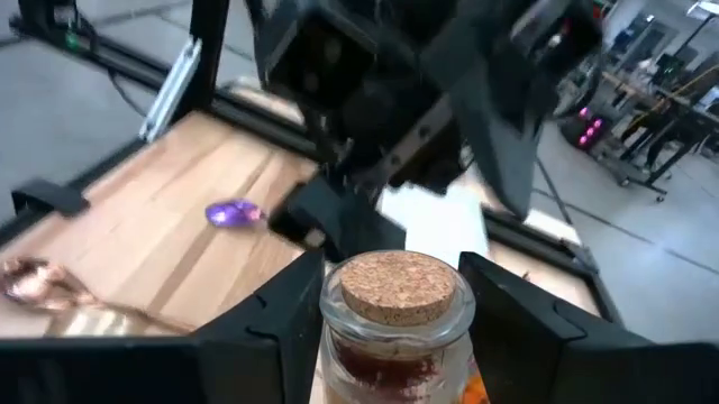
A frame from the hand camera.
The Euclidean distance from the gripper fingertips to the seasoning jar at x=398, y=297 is 31 mm.
